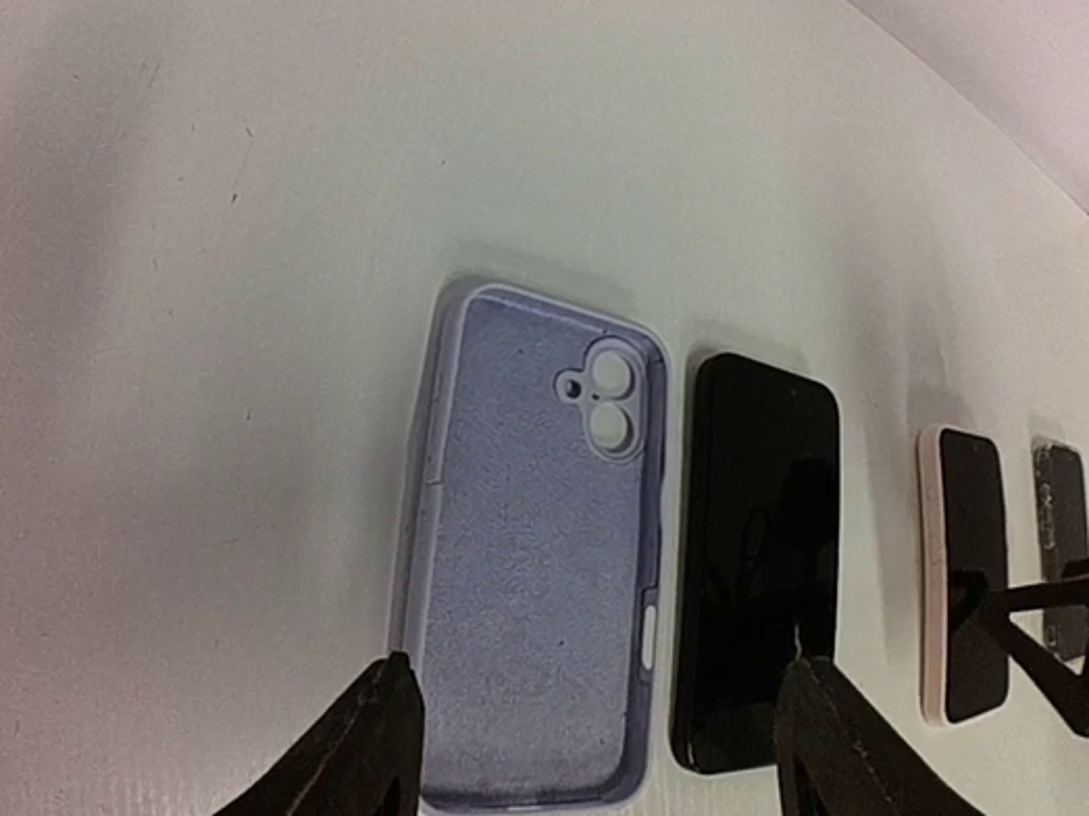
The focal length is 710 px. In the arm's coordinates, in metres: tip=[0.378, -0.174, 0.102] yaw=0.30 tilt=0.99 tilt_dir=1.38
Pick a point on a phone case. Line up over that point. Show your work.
Phone case: pixel (536, 529)
Going straight down, the gripper lands at: (389, 653)
Offset right in the image ≈ 0.041 m
Offset up in the image ≈ 0.038 m
Image right, in the arm's axes = (cos(yaw), sin(yaw)) = (cos(0.30), sin(0.30)) = (0.955, 0.296)
Image up, in the arm's axes = (-sin(yaw), cos(yaw)) = (-0.296, 0.955)
Move = offset right * image right + offset up * image up = 0.041 * (0.955, 0.296) + 0.038 * (-0.296, 0.955) = (0.028, 0.048) m
New position = tip + move = (0.378, -0.174) + (0.028, 0.048) = (0.406, -0.126) m
Distance to move = sqrt(0.028^2 + 0.048^2) = 0.056 m
Lined up before moving (within 0.02 m)? 0.056 >= 0.02, so no
